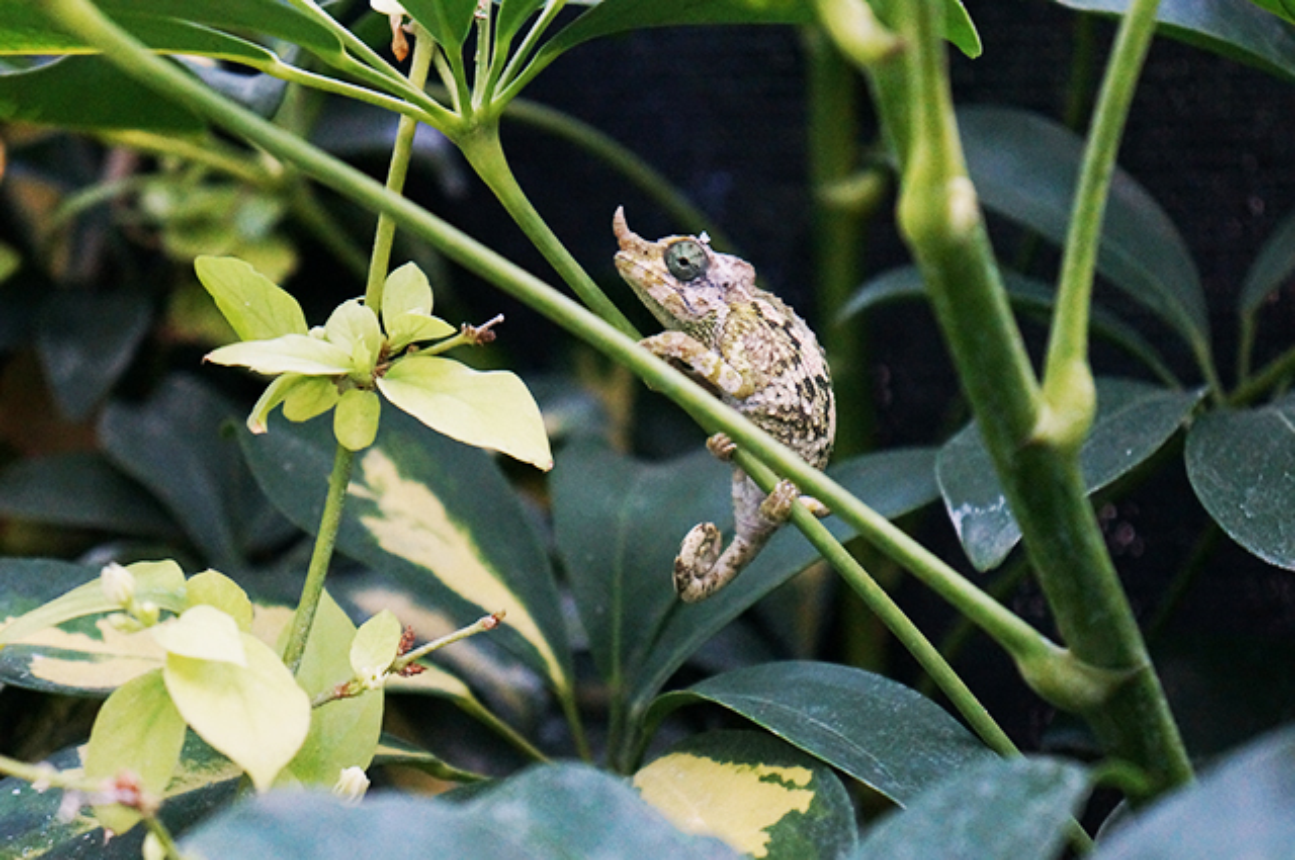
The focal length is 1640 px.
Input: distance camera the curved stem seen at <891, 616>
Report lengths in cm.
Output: 27.7cm
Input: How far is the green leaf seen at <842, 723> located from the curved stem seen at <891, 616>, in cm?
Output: 4.1cm
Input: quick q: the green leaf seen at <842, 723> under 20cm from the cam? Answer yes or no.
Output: no
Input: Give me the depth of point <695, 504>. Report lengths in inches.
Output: 16.6in
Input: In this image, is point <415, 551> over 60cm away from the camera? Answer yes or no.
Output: no
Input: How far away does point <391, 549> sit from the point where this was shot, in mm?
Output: 390mm
